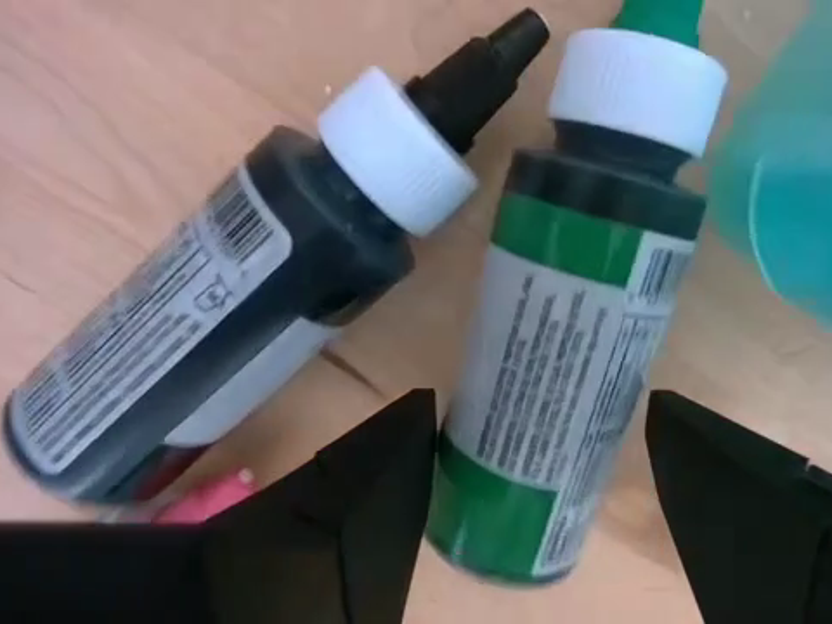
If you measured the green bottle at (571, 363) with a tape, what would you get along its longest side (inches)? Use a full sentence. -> Tip to tip, the green bottle at (571, 363) measures about 3.4 inches.
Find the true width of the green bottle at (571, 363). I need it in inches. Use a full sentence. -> The real-world width of the green bottle at (571, 363) is close to 1.2 inches.
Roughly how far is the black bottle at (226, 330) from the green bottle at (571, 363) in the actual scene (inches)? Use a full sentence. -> The 3D distance between the black bottle at (226, 330) and the green bottle at (571, 363) comes to 2.3 inches.
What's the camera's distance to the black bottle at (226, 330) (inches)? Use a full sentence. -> The depth of the black bottle at (226, 330) is 3.7 inches.
